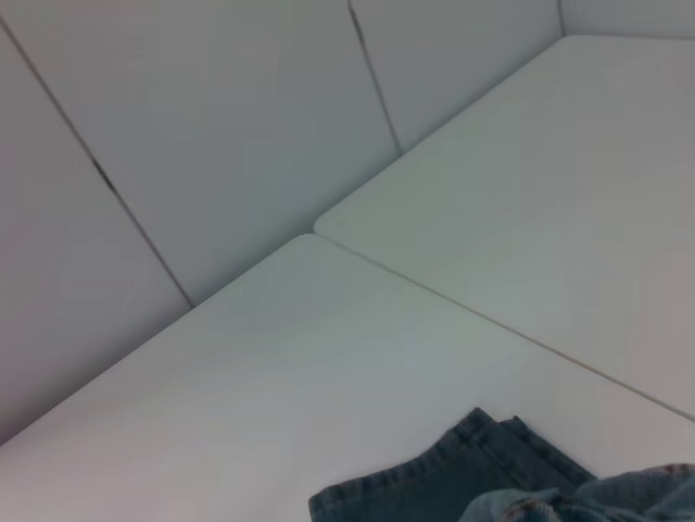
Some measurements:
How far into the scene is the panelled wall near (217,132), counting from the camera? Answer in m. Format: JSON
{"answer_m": 0.801}
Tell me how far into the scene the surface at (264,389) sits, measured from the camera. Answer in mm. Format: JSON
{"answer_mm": 696}
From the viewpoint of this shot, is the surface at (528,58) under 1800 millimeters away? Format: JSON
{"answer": true}
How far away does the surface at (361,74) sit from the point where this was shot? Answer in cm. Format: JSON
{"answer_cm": 89.0}
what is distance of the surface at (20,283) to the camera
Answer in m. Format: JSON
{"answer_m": 0.733}
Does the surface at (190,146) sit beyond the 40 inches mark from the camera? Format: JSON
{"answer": false}
